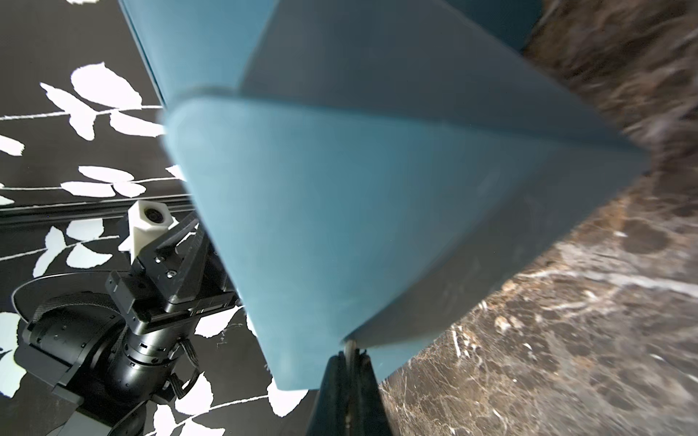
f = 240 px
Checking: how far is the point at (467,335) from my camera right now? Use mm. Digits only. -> 246
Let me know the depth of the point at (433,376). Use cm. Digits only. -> 31.2
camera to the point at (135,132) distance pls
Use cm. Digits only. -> 46.0
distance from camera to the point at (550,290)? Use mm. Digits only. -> 165
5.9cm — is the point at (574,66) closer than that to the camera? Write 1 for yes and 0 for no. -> 0
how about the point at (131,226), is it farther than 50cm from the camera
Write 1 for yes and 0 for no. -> 0
